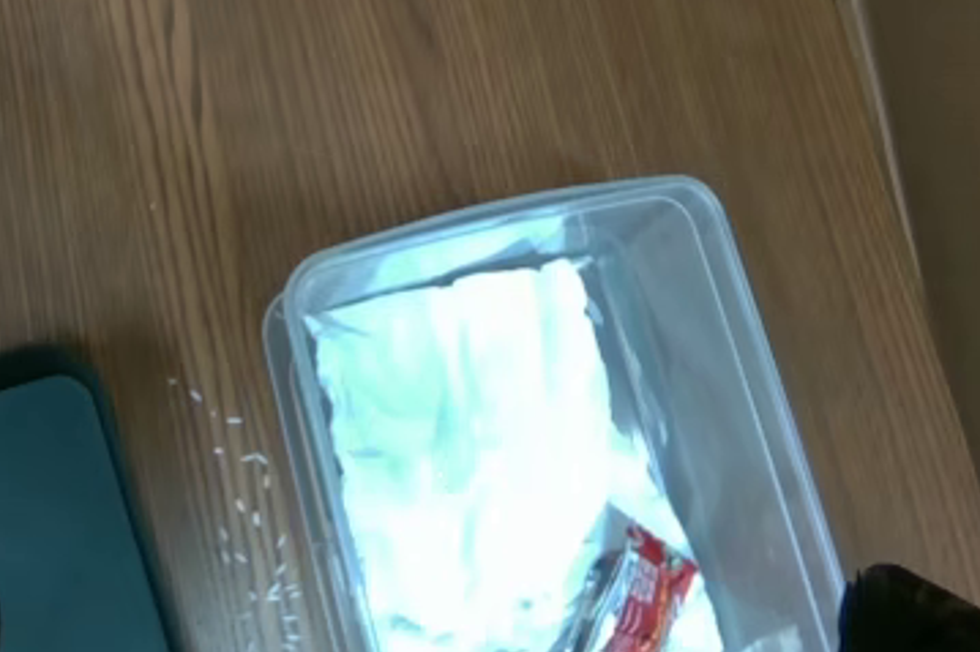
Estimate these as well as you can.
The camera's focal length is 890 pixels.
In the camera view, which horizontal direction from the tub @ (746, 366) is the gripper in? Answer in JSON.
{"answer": "left"}
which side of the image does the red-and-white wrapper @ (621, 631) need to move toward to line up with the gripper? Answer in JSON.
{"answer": "left"}
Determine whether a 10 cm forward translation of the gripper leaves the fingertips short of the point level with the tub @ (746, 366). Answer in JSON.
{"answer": true}
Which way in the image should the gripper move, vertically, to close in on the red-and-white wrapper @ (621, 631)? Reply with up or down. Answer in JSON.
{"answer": "down"}
